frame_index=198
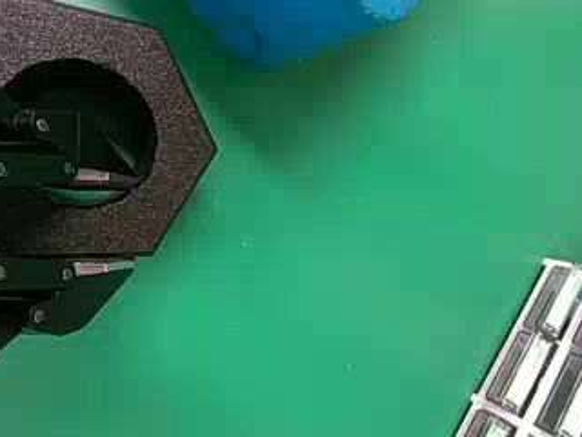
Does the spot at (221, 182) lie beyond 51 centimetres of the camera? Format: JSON {"answer": false}
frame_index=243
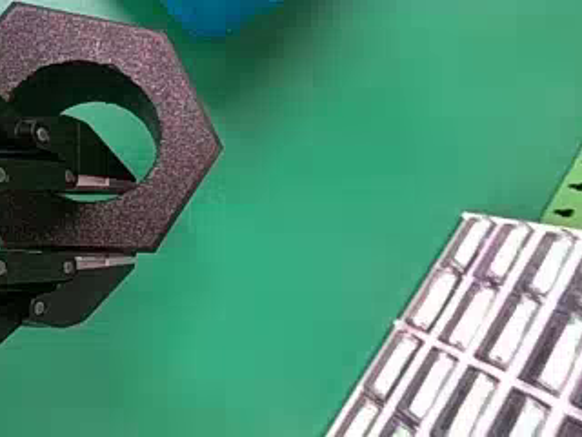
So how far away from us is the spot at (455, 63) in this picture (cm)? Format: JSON {"answer_cm": 44.0}
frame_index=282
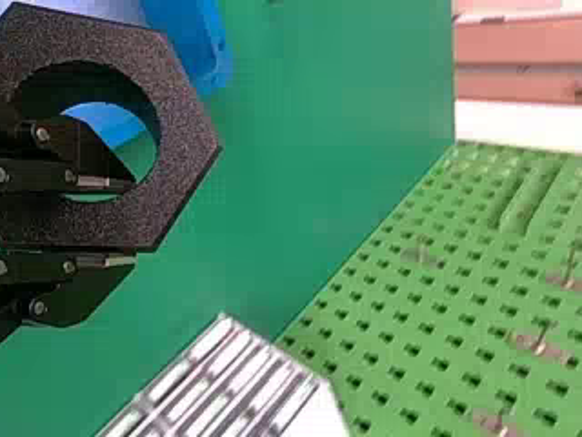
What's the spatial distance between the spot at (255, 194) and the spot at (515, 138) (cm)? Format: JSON {"answer_cm": 98.0}
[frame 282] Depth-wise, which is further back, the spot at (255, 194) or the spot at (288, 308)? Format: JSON {"answer": "spot at (288, 308)"}
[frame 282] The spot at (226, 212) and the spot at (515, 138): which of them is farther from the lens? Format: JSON {"answer": "spot at (515, 138)"}
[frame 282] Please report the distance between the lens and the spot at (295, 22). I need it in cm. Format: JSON {"answer_cm": 59.8}
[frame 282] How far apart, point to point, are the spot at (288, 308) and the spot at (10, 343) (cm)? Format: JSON {"answer_cm": 44.5}
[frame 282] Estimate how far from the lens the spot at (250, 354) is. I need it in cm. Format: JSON {"answer_cm": 54.7}
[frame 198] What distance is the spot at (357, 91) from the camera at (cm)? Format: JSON {"answer_cm": 25.2}
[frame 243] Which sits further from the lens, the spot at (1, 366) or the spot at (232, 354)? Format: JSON {"answer": "spot at (232, 354)"}
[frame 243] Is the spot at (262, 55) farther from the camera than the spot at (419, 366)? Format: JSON {"answer": false}
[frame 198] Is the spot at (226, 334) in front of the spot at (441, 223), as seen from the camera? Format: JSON {"answer": true}
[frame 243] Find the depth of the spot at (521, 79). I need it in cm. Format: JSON {"answer_cm": 50.6}
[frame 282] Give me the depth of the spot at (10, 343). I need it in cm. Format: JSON {"answer_cm": 41.9}
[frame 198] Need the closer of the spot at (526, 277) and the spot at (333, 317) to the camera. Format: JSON {"answer": "spot at (333, 317)"}
